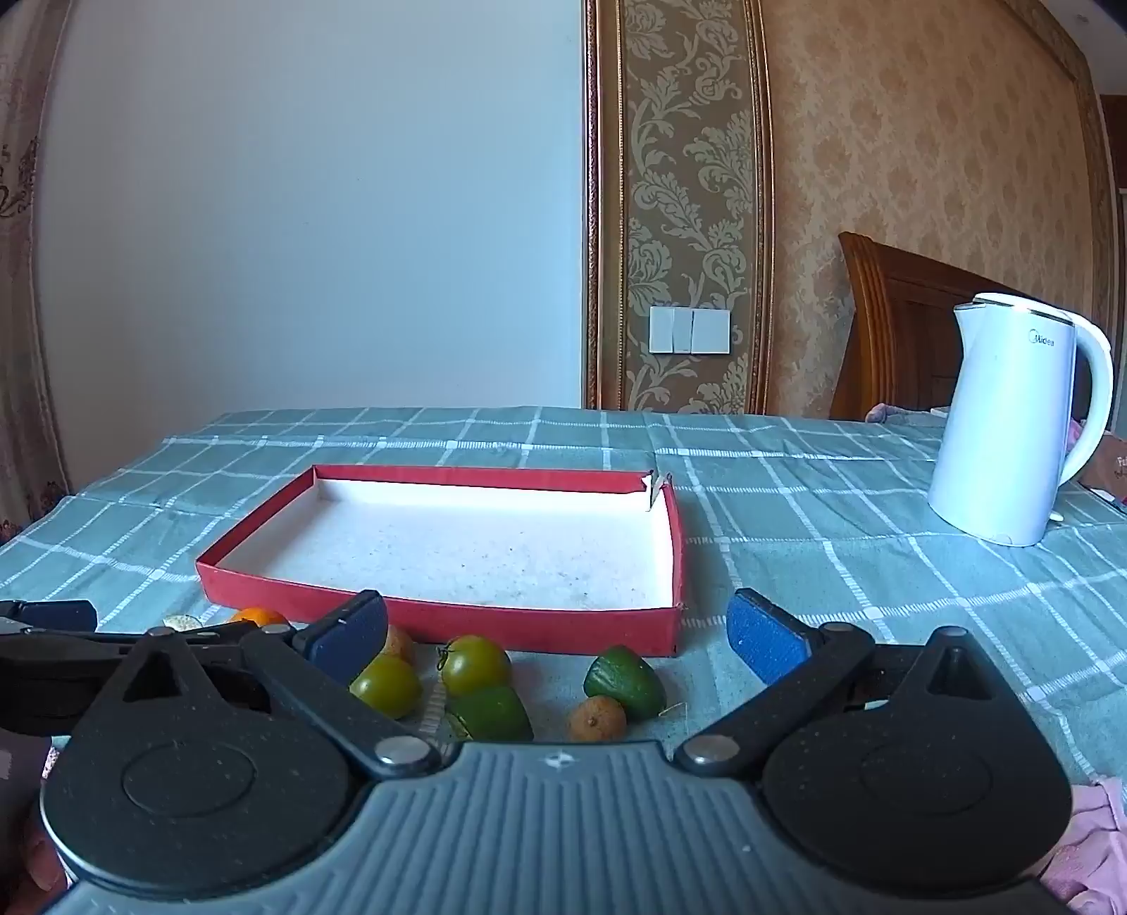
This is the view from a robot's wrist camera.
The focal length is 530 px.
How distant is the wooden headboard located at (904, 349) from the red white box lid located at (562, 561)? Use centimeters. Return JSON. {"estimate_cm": 110.2}
